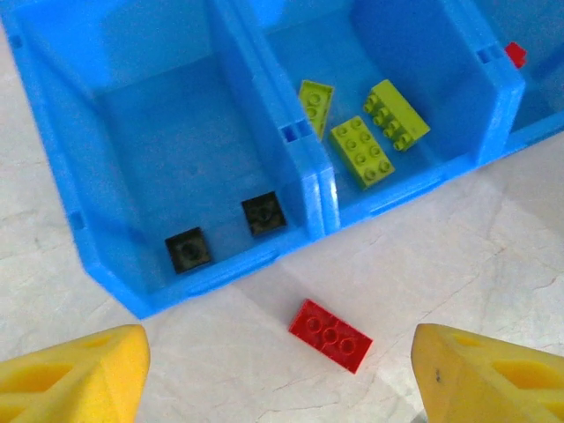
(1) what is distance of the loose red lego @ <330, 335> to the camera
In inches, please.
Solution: 11.3 inches.
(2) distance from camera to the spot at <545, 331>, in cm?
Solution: 31.4 centimetres.
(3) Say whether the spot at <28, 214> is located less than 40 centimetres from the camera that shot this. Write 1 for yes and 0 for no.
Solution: 1
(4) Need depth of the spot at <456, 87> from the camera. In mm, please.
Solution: 273 millimetres.
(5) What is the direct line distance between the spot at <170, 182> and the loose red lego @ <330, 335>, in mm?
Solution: 198 millimetres.
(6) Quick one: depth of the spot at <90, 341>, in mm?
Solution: 80 millimetres.
